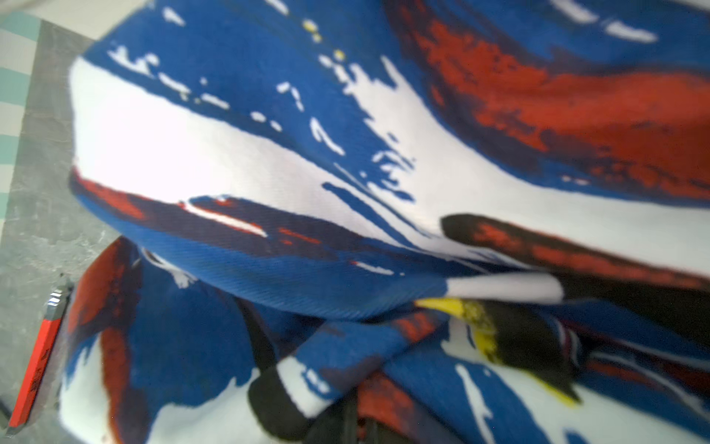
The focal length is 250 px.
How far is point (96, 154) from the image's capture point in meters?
0.064

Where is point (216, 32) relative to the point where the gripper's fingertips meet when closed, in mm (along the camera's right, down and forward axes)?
(-32, -90, -38)

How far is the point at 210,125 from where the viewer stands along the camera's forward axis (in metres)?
0.060

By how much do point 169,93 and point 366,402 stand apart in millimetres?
89

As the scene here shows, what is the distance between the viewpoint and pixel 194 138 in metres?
0.061

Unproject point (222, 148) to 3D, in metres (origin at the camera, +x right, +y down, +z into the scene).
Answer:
(-0.033, -0.016, 0.062)

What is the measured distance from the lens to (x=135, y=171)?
6.5 centimetres

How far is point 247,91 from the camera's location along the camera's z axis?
61 millimetres

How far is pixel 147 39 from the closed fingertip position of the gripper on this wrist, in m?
0.108

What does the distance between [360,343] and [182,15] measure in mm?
86

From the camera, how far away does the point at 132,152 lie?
6.3 cm

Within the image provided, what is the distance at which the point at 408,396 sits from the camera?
0.218 ft

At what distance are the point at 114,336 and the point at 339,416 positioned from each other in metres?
0.077

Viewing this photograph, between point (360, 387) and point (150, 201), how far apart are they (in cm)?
7.4

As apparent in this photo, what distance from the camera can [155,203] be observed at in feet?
0.221

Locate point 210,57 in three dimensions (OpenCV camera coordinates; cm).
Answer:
(-3.4, -3.5, 5.8)

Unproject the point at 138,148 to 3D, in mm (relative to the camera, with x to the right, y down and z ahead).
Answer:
(-55, -16, 62)

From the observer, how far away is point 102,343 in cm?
7.8

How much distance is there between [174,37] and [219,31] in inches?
0.40
